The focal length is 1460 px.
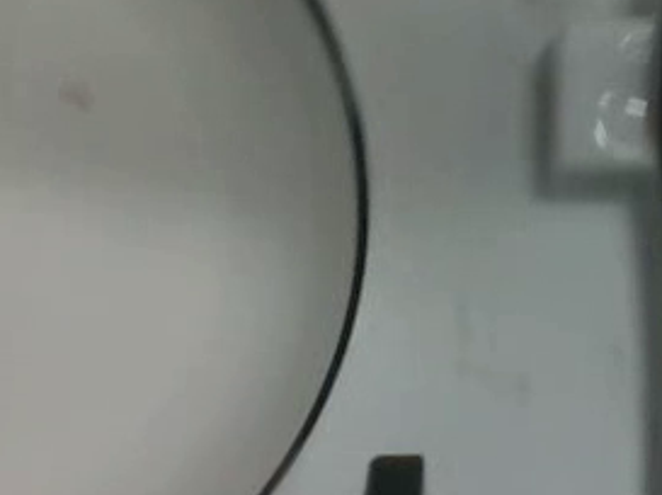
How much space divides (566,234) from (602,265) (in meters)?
0.010

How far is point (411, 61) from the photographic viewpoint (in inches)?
12.36

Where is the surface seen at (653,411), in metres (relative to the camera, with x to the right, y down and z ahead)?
(0.067, 0.034, 0.302)

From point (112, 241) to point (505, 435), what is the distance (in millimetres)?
93

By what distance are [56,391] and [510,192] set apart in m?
0.104

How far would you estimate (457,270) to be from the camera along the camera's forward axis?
309 millimetres

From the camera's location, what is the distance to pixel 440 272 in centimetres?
31.0

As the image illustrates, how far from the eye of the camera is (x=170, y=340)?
1.033ft

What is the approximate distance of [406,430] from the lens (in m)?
0.308

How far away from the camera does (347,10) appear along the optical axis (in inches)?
12.46

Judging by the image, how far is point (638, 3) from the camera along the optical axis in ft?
1.010

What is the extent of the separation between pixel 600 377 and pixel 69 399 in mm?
111

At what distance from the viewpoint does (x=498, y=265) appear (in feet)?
1.011

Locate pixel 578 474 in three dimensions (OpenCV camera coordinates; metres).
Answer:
(0.051, 0.048, 0.303)

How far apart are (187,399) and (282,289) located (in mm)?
30

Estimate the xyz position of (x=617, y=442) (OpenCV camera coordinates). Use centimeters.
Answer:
(6.0, 4.1, 30.2)

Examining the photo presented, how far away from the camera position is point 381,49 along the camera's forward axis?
0.315 m
